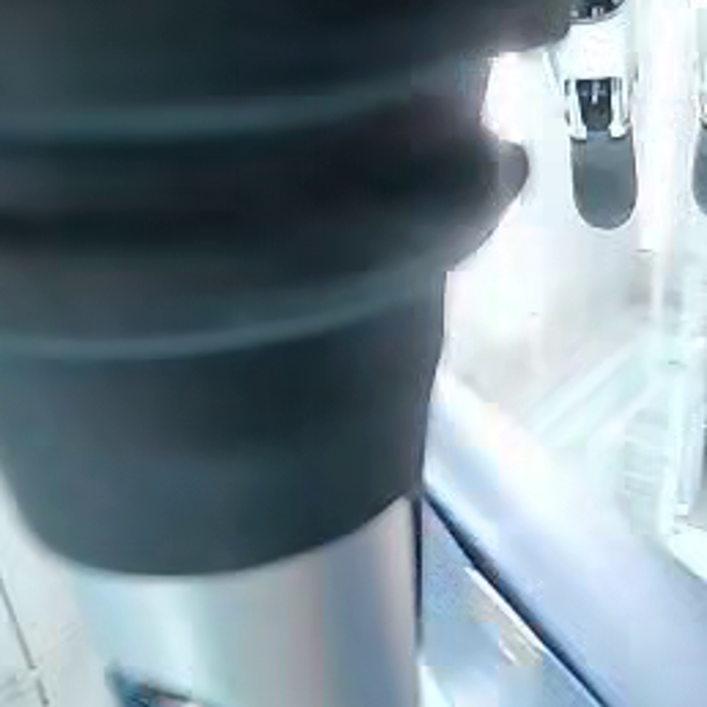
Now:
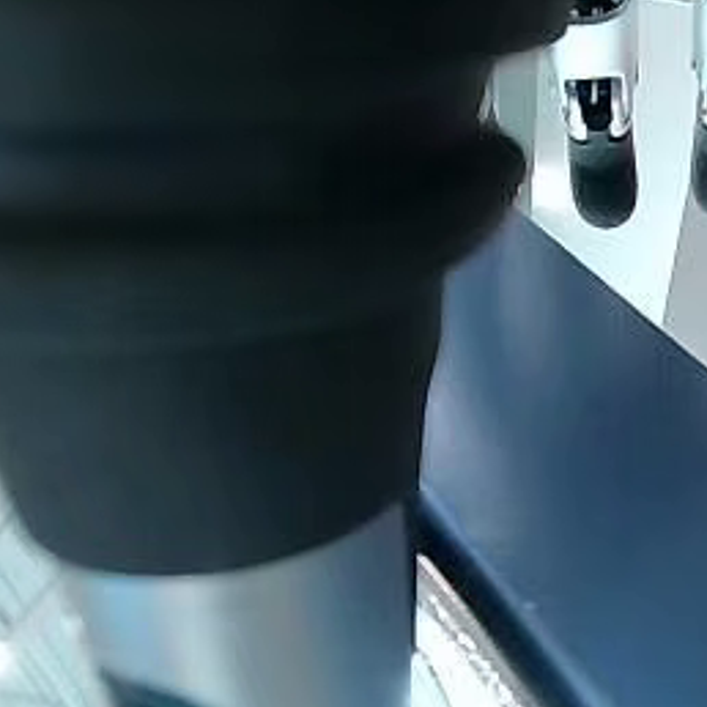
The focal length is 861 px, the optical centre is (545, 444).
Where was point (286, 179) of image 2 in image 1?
on the gripper
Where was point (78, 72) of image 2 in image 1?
on the gripper
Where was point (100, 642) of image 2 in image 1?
on the gripper
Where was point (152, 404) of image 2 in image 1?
on the gripper
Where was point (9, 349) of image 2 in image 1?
on the gripper
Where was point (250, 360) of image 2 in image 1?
on the gripper
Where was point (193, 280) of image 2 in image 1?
on the gripper
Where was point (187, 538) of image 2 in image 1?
on the gripper
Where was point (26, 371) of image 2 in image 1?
on the gripper
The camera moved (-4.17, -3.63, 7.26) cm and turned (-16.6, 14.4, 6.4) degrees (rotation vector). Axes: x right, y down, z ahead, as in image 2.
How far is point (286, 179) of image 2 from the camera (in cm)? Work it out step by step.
Same point in image 1: it moves with the camera, so can't triangulate
Estimated depth ≈ 6.3 cm
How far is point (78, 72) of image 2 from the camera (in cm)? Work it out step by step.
Same point in image 1: it moves with the camera, so can't triangulate
Estimated depth ≈ 5.5 cm
